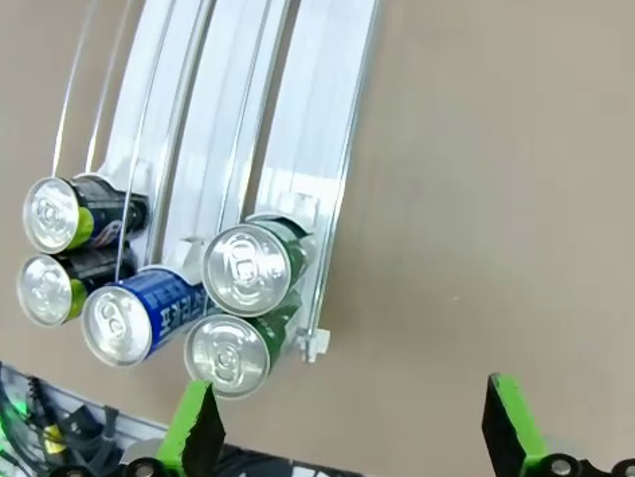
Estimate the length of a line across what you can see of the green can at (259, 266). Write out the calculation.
Physical size ≈ 5.0 cm
Edges: (224, 231), (287, 294)
Size in the image = √((287 - 224)² + (294 - 231)²) = 89 px
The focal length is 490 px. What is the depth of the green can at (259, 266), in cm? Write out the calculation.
Depth = focal length · physical size / size in the image = 490 · 5.0 / 89 = 27.5 cm
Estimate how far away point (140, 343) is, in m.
0.269
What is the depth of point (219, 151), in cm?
39.5
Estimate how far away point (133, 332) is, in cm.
26.9
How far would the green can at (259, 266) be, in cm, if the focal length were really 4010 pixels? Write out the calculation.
Depth = focal length · physical size / size in the image = 4010 · 5.0 / 89 = 225.3 cm
